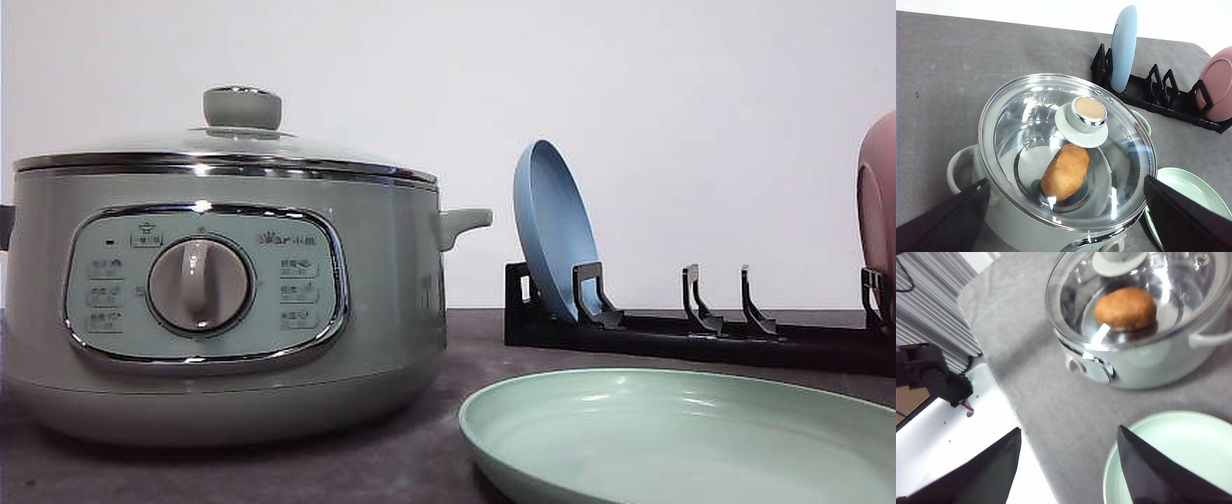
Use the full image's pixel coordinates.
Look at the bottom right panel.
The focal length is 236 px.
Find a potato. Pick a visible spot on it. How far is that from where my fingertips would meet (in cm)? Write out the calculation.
Where the fingertips would meet: pixel (1070, 434), depth: about 12.3 cm
Potato: pixel (1126, 307), depth: about 33.9 cm
Ahead = object depth - fingertip depth = 33.9 - 12.3 = 21.6 cm
Right of the fingertips: about 8.2 cm
Down from the fingertips: about -12.9 cm
Straight-line distance = sqrt(ahead^2 + right^2 + down^2) = sqrt(21.6^2 + 8.2^2 + (-12.9)^2) = 26.5 cm
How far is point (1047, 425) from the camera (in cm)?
42.3
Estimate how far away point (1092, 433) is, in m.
0.39
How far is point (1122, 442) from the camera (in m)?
0.11
